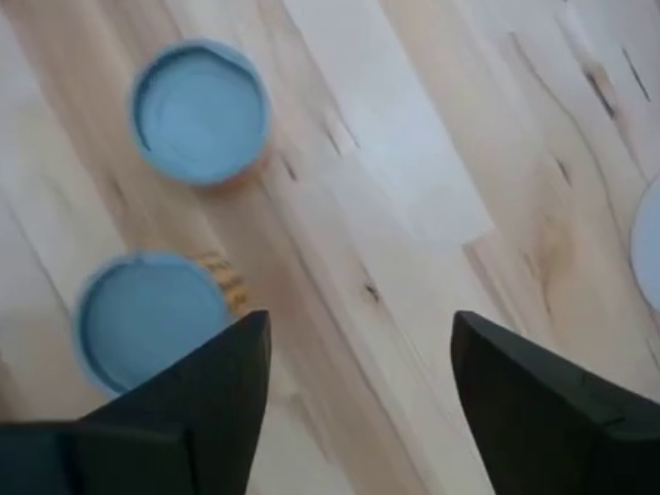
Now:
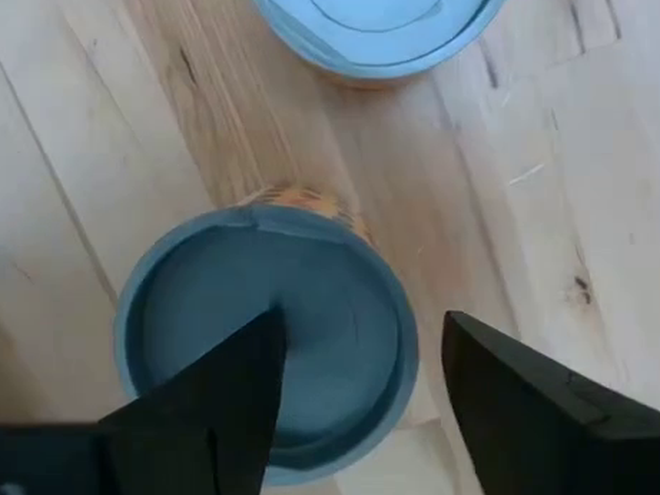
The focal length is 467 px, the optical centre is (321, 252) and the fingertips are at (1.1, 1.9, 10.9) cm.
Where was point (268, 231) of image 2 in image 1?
[149, 263]
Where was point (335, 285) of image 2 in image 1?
[194, 292]
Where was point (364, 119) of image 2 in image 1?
[225, 209]
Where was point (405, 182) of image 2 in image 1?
[253, 242]
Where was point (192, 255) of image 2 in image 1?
[111, 287]
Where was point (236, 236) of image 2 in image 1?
[133, 270]
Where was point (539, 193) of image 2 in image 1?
[332, 239]
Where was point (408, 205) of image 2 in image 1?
[257, 255]
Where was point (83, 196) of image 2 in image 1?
[57, 270]
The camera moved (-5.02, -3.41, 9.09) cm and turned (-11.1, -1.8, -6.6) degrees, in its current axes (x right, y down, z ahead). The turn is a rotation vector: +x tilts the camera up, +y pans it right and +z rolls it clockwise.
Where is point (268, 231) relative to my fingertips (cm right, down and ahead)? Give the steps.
Match in image 1: (149, 263)
Lens distortion: small
With the camera's turn undone = (149, 263) rotated by (11.1, 1.8, 6.6) degrees = (168, 153)
Shift in x = 168 − 268 = -100 px
Pixels from centre = 168 − 321 = -153 px
Depth = (focal length × move right − pixels from centre × move ahead) ÷ shift = (467 × (-5.02) − (-153) × 9.09) ÷ (-100) = (-2344.34 − (-1390.77)) ÷ (-100) = -953.57 ÷ (-100) = 9.5 cm
Right of the camera = (x − centre x) × depth ÷ focal length = (268 − 321) × 9.5 ÷ 467 = -1.1 cm
Down from the camera = (y − centre y) × depth ÷ focal length = (231 − 252) × 9.5 ÷ 467 = -0.4 cm
From the fingertips = (right, down, depth) − fingertips = (-1.1, -0.4, 9.5) − (1.1, 1.9, 10.9) = (-2.2, -2.3, -1.4) cm
Between the fingers? no
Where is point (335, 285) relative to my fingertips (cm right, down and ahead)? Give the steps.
Match in image 1: (194, 292)
Lens distortion: small
With the camera's turn undone = (194, 292) rotated by (11.1, 1.8, 6.6) degrees = (211, 187)
Shift in x = 211 − 335 = -124 px
Pixels from centre = 211 − 321 = -110 px
Depth = (focal length × move right − pixels from centre × move ahead) ÷ shift = (467 × (-5.02) − (-110) × 9.09) ÷ (-124) = (-2344.34 − (-999.9)) ÷ (-124) = -1344.44 ÷ (-124) = 10.8 cm
Right of the camera = (x − centre x) × depth ÷ focal length = (335 − 321) × 10.8 ÷ 467 = 0.3 cm
Down from the camera = (y − centre y) × depth ÷ focal length = (285 − 252) × 10.8 ÷ 467 = 0.8 cm
From the fingertips = (right, down, depth) − fingertips = (0.3, 0.8, 10.8) − (1.1, 1.9, 10.9) = (-0.8, -1.1, -0.1) cm
Between the fingers? maybe
